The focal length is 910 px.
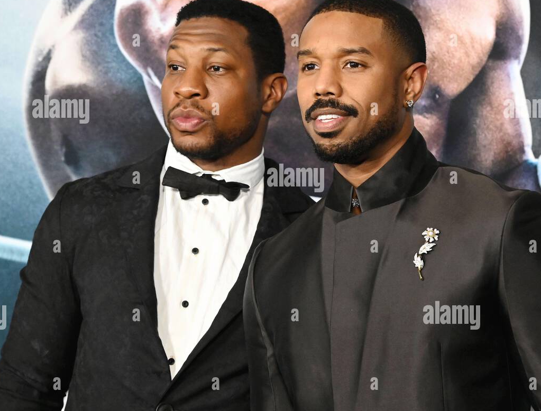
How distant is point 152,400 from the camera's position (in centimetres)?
253

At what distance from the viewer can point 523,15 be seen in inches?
149

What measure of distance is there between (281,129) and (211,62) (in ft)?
3.80

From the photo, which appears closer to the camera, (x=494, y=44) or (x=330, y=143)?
(x=330, y=143)

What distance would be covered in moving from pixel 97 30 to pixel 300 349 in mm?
2061

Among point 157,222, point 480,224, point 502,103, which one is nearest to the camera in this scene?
point 480,224

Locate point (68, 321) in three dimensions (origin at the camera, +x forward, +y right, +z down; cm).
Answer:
(267, -59, 34)

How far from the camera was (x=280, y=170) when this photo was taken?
121 inches

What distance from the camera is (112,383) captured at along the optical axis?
2566mm

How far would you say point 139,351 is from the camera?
256 cm

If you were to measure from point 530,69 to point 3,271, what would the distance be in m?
2.38

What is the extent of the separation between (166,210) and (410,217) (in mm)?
828

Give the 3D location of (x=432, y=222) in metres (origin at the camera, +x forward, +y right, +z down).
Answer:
(2.30, 0.41, 0.04)

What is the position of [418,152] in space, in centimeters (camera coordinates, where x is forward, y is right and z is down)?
(242, 39, -14)

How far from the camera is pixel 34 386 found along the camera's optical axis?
8.75 ft

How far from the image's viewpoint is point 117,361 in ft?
8.42

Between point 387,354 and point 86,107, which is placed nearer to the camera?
point 387,354

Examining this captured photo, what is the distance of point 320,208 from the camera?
258 centimetres

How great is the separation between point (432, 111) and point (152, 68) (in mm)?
1207

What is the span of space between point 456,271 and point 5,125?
2383 mm

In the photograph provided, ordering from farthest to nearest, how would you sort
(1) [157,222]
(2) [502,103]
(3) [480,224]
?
1. (2) [502,103]
2. (1) [157,222]
3. (3) [480,224]

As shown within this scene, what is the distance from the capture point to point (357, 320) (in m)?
2.31
